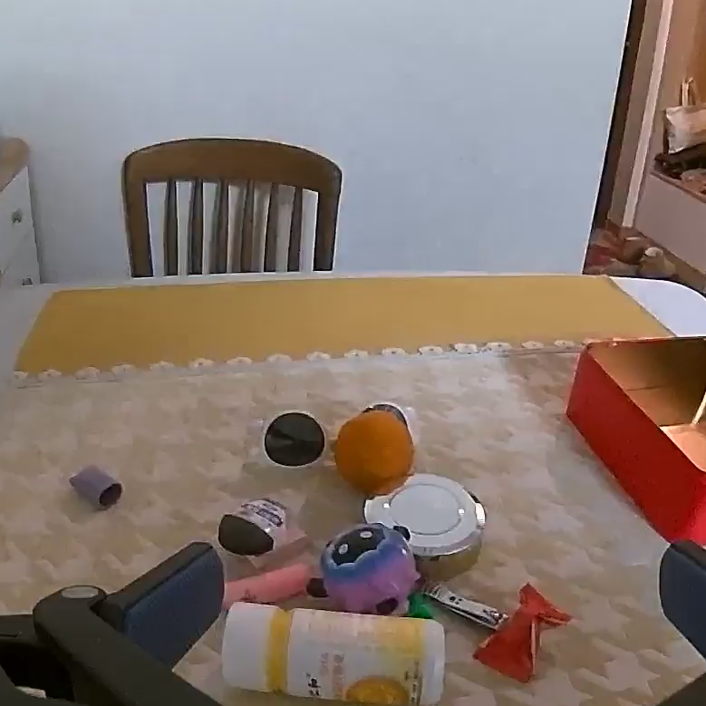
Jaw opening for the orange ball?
Probably around 53 mm.
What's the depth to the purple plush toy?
The camera is 345 mm from the purple plush toy.
